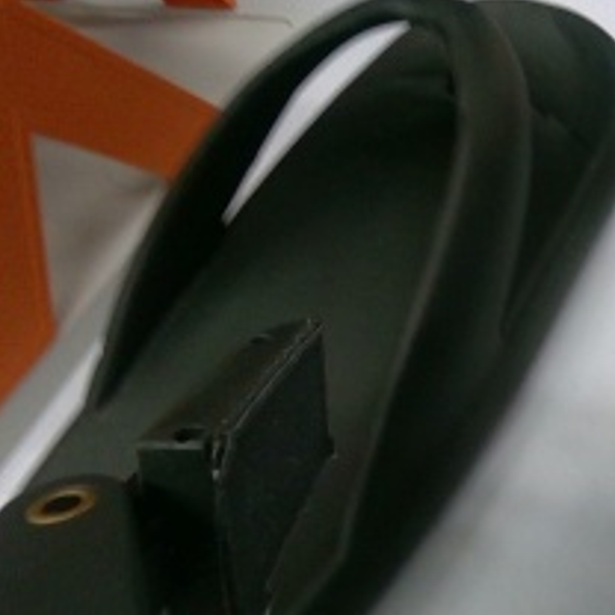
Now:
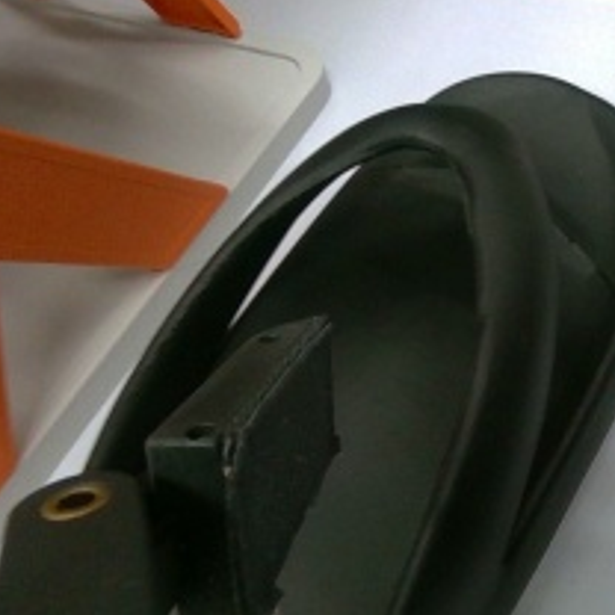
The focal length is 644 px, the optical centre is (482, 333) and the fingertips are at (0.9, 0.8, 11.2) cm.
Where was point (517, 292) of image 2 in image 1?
[494, 130]
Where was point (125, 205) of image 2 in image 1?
[137, 103]
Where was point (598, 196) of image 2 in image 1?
[567, 79]
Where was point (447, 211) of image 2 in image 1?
[434, 110]
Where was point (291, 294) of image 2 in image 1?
[290, 182]
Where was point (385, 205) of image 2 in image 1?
[377, 110]
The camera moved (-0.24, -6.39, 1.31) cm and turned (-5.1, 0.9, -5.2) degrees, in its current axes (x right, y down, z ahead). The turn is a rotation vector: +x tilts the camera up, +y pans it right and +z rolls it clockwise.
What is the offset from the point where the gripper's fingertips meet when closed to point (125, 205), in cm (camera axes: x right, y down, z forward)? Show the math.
Same point in image 1: (137, 103)
Lens distortion: small
Without the rotation = (137, 103) rotated by (5.1, -0.9, 5.2) degrees = (136, 1)
Shift in y = 1 − 205 = -204 px
Pixels from centre = 1 − 333 = -332 px
Depth = (focal length × move down − pixels from centre × move ahead) ÷ shift = (644 × (-6.39) − (-332) × 1.31) ÷ (-204) = (-4115.16 − (-434.92)) ÷ (-204) = -3680.24 ÷ (-204) = 18.0 cm
Right of the camera = (x − centre x) × depth ÷ focal length = (125 − 482) × 18.0 ÷ 644 = -10.0 cm
Down from the camera = (y − centre y) × depth ÷ focal length = (205 − 333) × 18.0 ÷ 644 = -3.6 cm
Offset = (right, down, depth) − fingertips = (-10.0, -3.6, 18.0) − (0.9, 0.8, 11.2) = (-10.9, -4.4, 6.8) cm
Would the fingertips close on that exact spot? no
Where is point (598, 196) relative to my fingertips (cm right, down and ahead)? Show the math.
Same point in image 1: (567, 79)
Lens distortion: small
Without the rotation = (567, 79) rotated by (5.1, -0.9, 5.2) degrees = (586, 20)
Shift in y = 20 − 196 = -176 px
Pixels from centre = 20 − 333 = -313 px
Depth = (focal length × move down − pixels from centre × move ahead) ÷ shift = (644 × (-6.39) − (-313) × 1.31) ÷ (-176) = (-4115.16 − (-410.03)) ÷ (-176) = -3705.13 ÷ (-176) = 21.1 cm
Right of the camera = (x − centre x) × depth ÷ focal length = (598 − 482) × 21.1 ÷ 644 = 3.8 cm
Down from the camera = (y − centre y) × depth ÷ focal length = (196 − 333) × 21.1 ÷ 644 = -4.5 cm
Offset = (right, down, depth) − fingertips = (3.8, -4.5, 21.1) − (0.9, 0.8, 11.2) = (2.9, -5.3, 9.9) cm
Would the fingertips close on that exact spot? no
